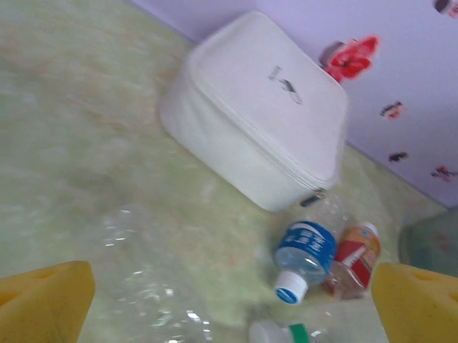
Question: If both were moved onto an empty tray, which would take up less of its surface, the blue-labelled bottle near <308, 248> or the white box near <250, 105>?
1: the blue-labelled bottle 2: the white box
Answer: 1: the blue-labelled bottle

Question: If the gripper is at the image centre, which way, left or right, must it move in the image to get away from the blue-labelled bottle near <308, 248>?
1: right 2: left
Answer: 2: left

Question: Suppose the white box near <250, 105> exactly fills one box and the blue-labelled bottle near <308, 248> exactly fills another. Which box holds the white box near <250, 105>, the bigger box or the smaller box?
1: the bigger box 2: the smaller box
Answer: 1: the bigger box

